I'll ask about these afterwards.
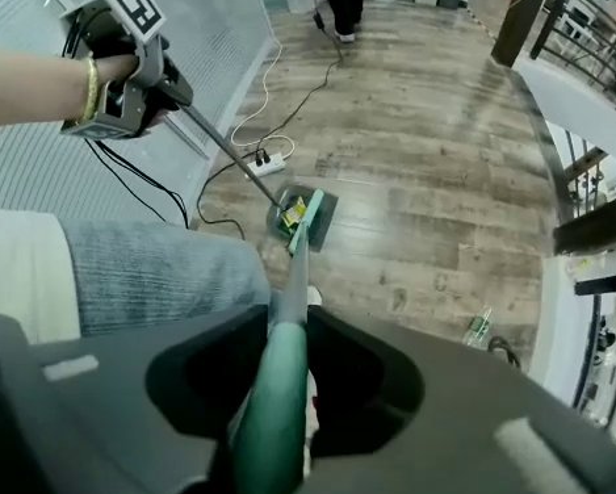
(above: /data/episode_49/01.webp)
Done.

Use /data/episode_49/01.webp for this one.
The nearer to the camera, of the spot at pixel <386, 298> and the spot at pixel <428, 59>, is the spot at pixel <386, 298>.
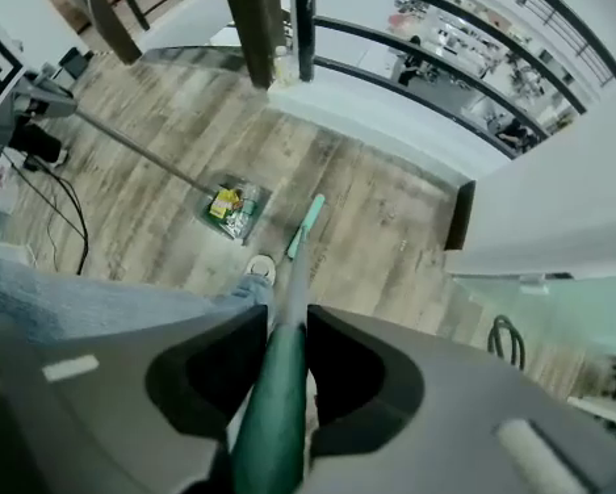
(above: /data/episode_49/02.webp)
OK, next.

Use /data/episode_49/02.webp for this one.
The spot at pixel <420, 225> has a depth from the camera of 77.0 centimetres.
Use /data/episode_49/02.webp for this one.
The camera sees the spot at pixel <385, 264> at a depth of 75.5 centimetres.
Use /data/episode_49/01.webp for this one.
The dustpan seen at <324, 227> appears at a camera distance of 81.6 centimetres.
